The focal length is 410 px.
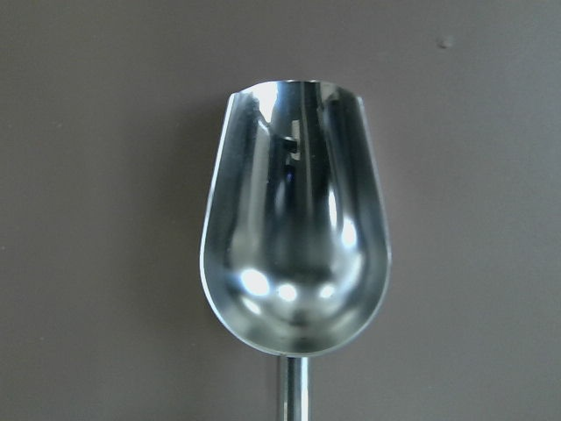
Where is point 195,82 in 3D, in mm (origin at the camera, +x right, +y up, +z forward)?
(-51, 74, 238)

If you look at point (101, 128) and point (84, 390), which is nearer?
point (101, 128)

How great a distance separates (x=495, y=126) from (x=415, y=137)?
44 millimetres

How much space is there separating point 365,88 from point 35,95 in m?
0.199

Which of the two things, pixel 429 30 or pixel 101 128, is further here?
pixel 101 128

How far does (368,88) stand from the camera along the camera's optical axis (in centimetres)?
23.0

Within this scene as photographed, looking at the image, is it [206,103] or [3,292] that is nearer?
[206,103]

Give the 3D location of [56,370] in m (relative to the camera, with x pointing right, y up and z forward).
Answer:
(-0.154, -0.111, 0.277)

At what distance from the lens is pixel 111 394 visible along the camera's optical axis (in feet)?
0.905

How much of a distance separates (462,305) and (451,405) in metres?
0.067

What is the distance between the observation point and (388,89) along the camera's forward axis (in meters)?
0.229

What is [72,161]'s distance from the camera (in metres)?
0.252

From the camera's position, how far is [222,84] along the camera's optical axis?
23.7 centimetres

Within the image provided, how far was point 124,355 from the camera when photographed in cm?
27.0

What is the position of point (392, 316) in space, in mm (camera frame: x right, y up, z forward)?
(68, -66, 250)

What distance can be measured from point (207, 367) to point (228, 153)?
14.3 cm

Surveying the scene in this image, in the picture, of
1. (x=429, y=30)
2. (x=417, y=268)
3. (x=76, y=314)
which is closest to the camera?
(x=429, y=30)

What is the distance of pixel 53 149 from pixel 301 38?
0.547 feet

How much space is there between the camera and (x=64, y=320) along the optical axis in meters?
0.270

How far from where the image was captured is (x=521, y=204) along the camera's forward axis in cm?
23.2

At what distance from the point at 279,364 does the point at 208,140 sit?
14.9cm

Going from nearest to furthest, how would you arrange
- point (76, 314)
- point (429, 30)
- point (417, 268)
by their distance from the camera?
point (429, 30), point (417, 268), point (76, 314)

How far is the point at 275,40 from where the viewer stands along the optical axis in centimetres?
23.0
